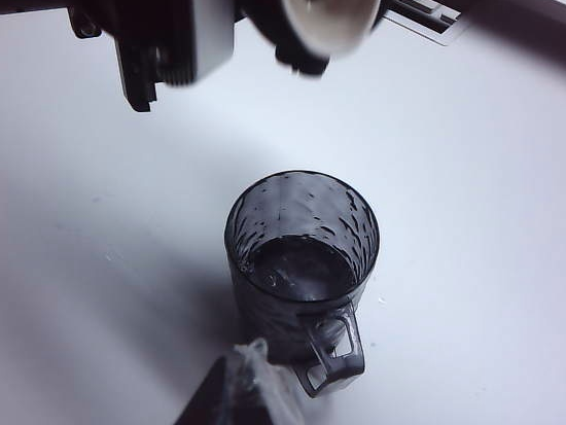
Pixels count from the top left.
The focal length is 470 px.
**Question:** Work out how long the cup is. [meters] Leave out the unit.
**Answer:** 0.116

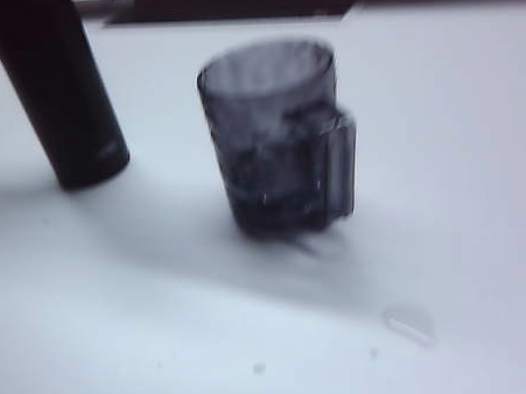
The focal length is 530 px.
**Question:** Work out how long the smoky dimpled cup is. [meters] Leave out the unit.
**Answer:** 0.117

